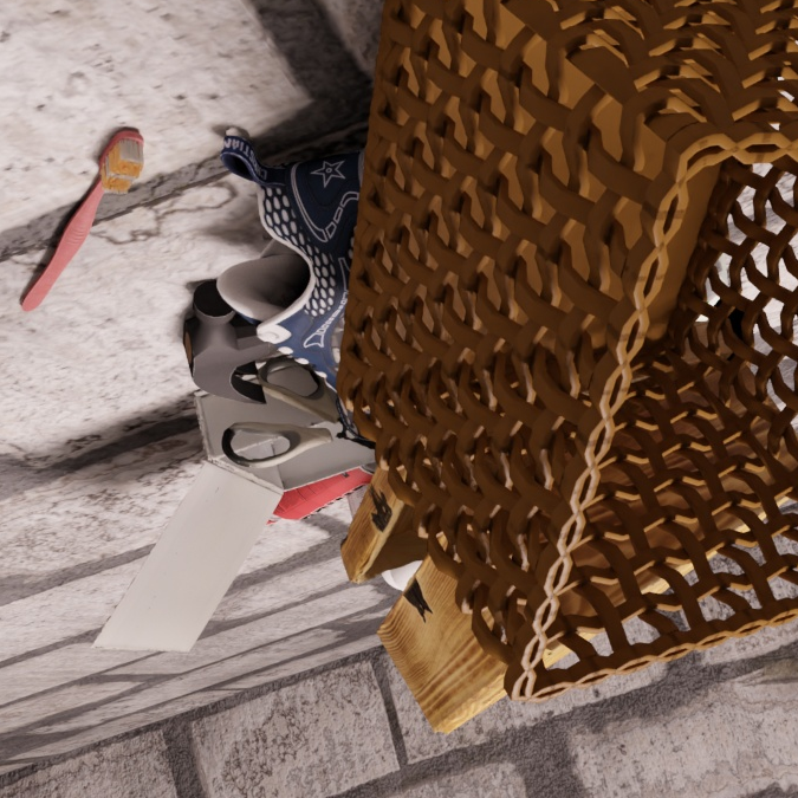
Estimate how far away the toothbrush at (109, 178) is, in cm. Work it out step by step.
Edges: (133, 128), (36, 308)
Actual span parallel to the image plane ~ 10.8 cm
Span in the image = sqrt((133 - 36)**2 + (308 - 128)**2) = 204 px
Focal length ~ 1080 px
Depth = focal length * actual span / span in the image = 1080 * 10.8 / 204 = 57.2 cm
